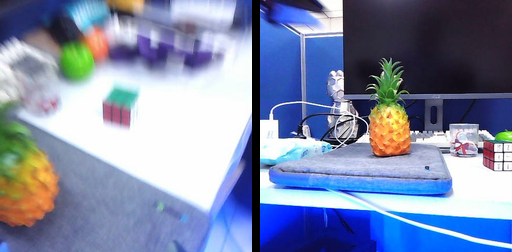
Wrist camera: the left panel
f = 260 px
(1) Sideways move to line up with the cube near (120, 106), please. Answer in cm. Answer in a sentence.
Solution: To line the gripper up with the cube near (120, 106), it needs to move 2.0cm right.
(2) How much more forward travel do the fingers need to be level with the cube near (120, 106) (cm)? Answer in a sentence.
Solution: In the gripper's forward direction, the gap from the tips to the cube near (120, 106) measures 37.6cm.
